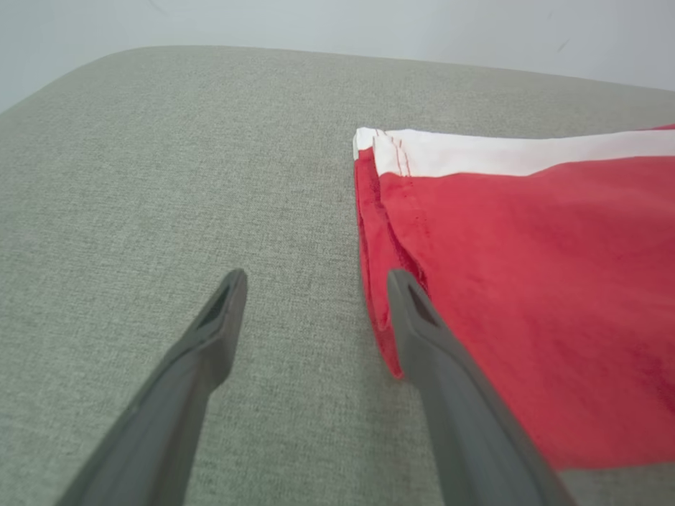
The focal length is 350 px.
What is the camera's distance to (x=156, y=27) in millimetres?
525

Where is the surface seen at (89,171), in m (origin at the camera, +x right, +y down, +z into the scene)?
(-0.149, -0.050, 0.199)

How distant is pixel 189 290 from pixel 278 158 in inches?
3.92

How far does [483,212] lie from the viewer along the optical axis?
17.9 cm

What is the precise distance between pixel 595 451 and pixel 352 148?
18.4 centimetres

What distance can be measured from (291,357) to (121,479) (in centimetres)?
8.4

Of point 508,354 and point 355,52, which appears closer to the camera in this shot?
point 508,354

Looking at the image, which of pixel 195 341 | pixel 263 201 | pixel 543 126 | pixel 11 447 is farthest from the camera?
pixel 543 126

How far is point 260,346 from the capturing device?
13.6 cm

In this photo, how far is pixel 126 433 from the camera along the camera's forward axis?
57 mm

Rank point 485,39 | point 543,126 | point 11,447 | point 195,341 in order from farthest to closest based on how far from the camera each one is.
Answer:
point 485,39
point 543,126
point 11,447
point 195,341

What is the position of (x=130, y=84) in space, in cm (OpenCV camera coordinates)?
(-17.5, -14.4, 28.6)

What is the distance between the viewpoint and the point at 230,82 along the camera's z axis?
0.939ft

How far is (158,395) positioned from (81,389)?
8.8 centimetres

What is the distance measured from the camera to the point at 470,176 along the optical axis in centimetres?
19.8

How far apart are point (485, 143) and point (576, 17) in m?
0.442

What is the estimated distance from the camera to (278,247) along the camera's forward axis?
0.543 feet

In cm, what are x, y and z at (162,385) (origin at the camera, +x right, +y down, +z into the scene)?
(-3.5, 2.7, 6.7)

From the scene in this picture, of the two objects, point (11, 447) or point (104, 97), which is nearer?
point (11, 447)

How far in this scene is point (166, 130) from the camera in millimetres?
230

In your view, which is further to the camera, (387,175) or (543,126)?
(543,126)

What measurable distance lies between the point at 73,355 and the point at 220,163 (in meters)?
0.127

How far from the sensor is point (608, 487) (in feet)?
0.375
